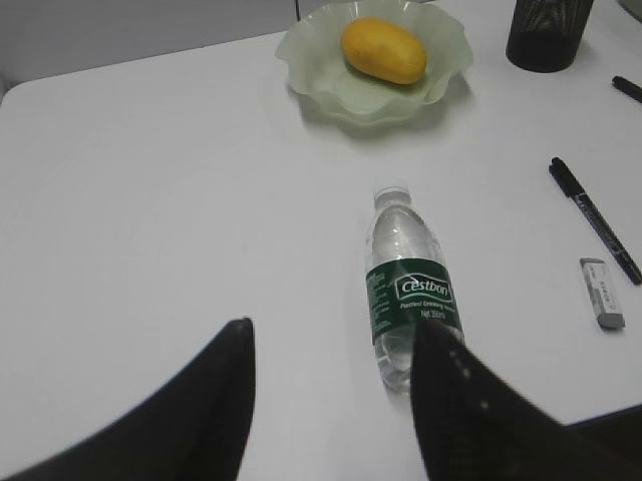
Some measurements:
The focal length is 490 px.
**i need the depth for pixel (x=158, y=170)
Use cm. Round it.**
51 cm

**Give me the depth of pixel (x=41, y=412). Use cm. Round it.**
36 cm

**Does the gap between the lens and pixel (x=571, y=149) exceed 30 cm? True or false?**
True

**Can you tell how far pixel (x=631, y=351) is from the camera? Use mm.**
350 mm

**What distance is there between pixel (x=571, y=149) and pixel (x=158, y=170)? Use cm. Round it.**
41 cm

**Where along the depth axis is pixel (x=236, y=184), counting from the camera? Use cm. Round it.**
49 cm

